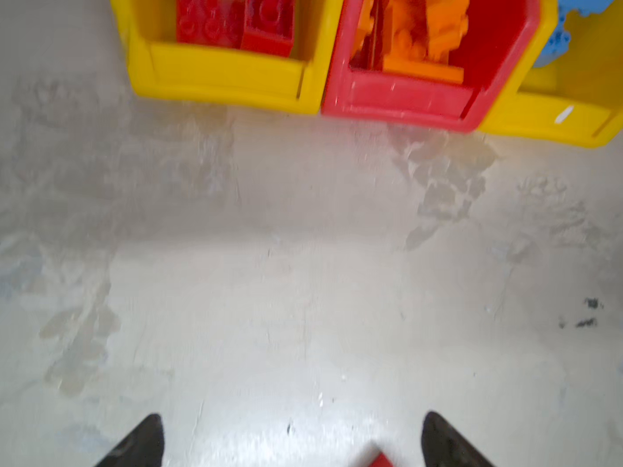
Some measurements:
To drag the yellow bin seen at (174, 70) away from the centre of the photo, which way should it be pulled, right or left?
left

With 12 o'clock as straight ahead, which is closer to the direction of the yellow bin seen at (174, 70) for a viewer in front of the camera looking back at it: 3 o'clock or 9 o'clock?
3 o'clock

